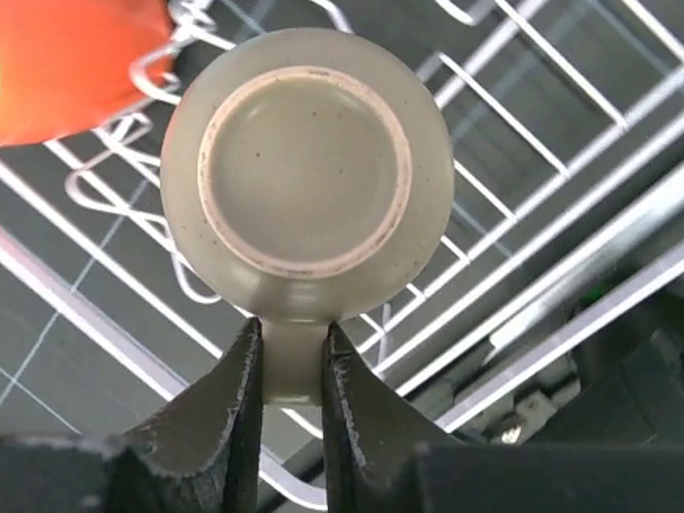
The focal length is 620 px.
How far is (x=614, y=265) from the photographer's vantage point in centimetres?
30.2

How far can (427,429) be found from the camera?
0.087 meters

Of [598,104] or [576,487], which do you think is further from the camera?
[598,104]

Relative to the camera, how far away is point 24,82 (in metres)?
0.204

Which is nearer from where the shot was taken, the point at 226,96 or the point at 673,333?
the point at 226,96

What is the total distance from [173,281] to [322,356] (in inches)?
10.14

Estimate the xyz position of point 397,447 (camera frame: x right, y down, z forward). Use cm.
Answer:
(0.7, 2.4, 7.8)

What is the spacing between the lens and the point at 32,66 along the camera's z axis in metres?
0.205

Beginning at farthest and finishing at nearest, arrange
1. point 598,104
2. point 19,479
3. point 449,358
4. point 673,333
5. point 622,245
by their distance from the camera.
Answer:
point 449,358 > point 622,245 > point 598,104 > point 673,333 > point 19,479

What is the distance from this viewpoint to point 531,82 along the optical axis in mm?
277

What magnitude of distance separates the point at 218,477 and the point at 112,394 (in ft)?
1.292

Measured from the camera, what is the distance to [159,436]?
8.0 cm

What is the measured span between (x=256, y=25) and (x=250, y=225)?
0.694 feet

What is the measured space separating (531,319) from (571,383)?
0.132 feet

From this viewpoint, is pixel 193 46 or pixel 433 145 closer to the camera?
pixel 433 145

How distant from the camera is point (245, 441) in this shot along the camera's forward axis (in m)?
0.086

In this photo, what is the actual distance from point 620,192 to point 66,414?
0.389 meters

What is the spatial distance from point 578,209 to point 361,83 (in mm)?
215

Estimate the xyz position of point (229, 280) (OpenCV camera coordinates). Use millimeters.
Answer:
(-22, 5, 117)

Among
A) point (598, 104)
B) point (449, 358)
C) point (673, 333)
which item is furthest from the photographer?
point (449, 358)

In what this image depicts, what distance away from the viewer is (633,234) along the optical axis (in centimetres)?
29.5

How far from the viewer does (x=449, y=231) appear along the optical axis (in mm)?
313

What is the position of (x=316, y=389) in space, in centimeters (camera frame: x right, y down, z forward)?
(-0.6, 2.9, 13.2)
